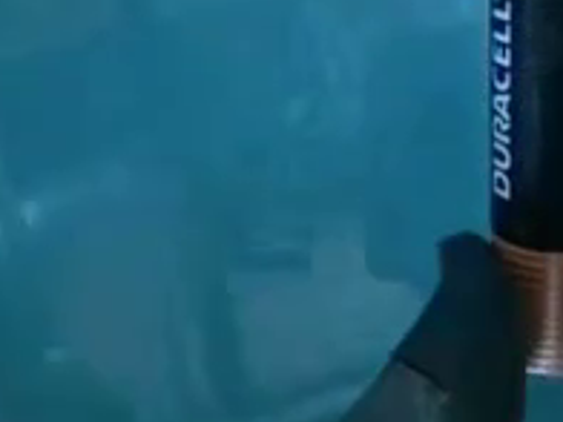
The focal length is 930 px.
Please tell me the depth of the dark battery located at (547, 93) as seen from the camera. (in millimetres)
around 87 millimetres

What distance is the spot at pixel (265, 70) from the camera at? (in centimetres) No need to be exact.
around 18 centimetres

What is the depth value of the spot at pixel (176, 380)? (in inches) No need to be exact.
around 7 inches

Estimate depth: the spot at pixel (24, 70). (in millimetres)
around 187 millimetres

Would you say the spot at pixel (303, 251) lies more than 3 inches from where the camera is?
yes

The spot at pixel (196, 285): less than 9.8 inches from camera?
yes

